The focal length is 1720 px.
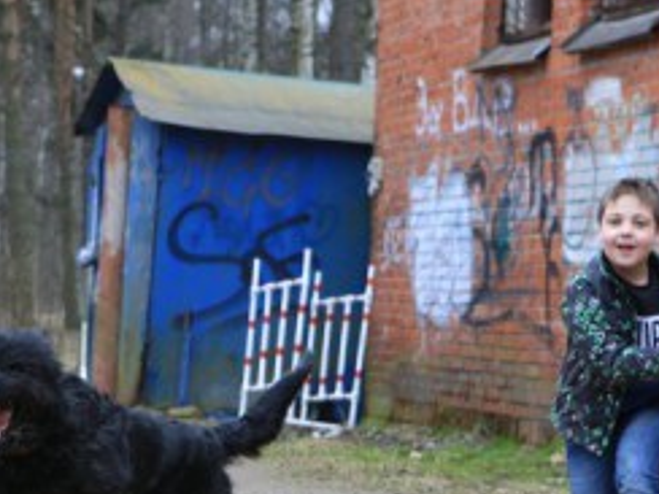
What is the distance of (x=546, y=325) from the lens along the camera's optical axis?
1120 cm

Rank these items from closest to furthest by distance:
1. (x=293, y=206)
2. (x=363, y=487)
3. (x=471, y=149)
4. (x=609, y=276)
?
(x=609, y=276), (x=363, y=487), (x=471, y=149), (x=293, y=206)

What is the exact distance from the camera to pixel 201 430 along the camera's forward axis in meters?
5.42

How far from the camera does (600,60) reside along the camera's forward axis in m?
10.9

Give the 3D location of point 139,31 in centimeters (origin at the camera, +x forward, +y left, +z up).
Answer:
(4354, 480, 547)

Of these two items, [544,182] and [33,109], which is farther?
[33,109]

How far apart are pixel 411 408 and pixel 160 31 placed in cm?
3311

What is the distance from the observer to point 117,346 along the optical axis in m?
13.8

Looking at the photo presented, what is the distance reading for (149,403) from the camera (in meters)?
14.0

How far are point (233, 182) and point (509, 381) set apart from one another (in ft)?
12.1

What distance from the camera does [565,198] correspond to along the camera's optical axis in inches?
439

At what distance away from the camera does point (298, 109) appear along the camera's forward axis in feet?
49.4

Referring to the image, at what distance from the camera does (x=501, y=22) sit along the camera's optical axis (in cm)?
1237

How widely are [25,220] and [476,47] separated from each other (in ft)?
43.9

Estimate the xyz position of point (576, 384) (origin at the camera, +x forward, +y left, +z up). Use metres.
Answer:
(6.13, -0.85, -0.48)

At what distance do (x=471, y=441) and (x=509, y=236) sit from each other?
1.39m

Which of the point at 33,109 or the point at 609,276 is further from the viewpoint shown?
the point at 33,109

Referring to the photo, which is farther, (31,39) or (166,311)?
(31,39)

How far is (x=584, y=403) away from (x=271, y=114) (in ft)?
28.8

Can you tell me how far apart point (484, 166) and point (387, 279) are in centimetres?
161

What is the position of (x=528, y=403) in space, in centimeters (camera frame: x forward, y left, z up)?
(1136, -127, -102)

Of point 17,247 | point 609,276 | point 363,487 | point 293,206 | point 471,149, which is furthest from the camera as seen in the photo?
point 17,247

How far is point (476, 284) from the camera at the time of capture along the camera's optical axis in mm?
12054
